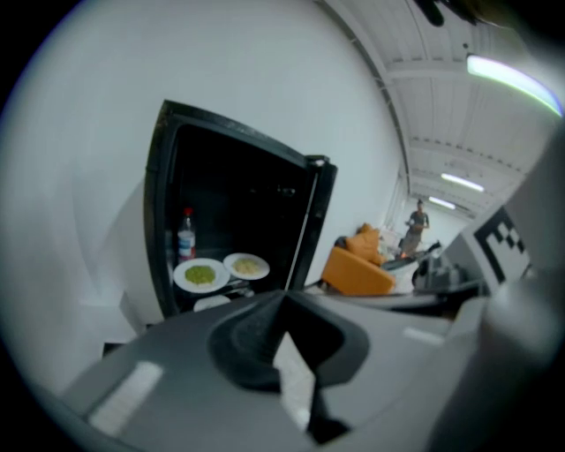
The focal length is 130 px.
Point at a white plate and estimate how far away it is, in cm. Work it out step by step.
Position in the image: (263, 267)
Edge pixels: (225, 266), (268, 266)
Size in pixels = 268 - 225 = 43 px
Real size ≈ 14.2 cm
Depth = focal length × real size / size in pixels = 130 × 14.2 / 43 = 42.9 cm
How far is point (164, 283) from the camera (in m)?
0.189
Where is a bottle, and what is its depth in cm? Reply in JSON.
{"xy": [187, 239], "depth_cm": 41.0}
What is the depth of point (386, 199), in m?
2.234
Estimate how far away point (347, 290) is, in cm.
116.9
